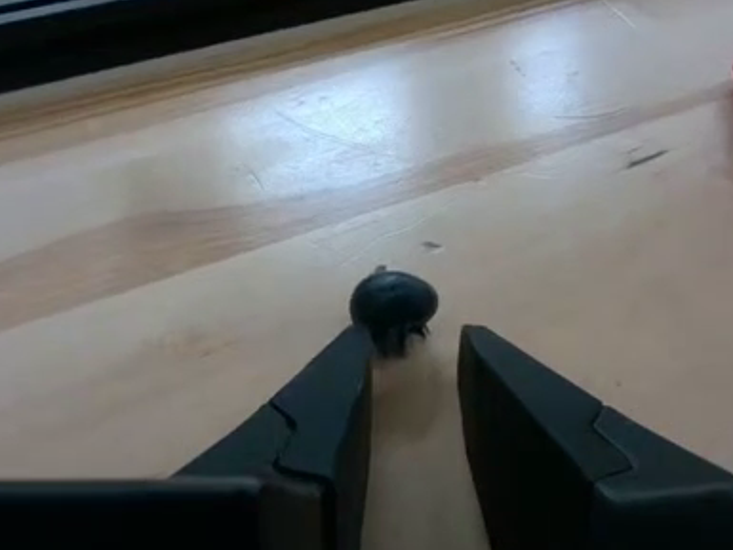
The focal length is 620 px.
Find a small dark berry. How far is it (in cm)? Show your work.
Pixel: (395, 301)
Opposite edges: (368, 275), (419, 336)
Apparent span = sqrt((419 - 368)^2 + (336 - 275)^2) = 80 px
Real span ≈ 1.5 cm
Depth = focal length * real span / apparent span = 620 * 1.5 / 80 = 11.6 cm
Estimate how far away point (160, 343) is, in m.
0.119
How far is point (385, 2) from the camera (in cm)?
21.8
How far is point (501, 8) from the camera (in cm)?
21.6
